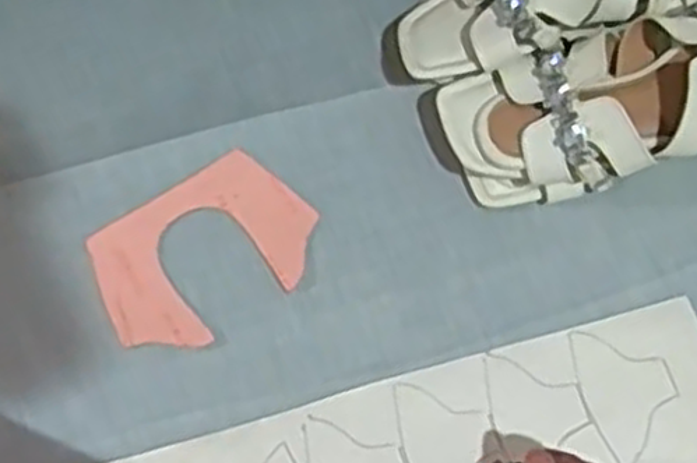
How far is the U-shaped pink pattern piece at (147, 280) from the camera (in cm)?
66.0
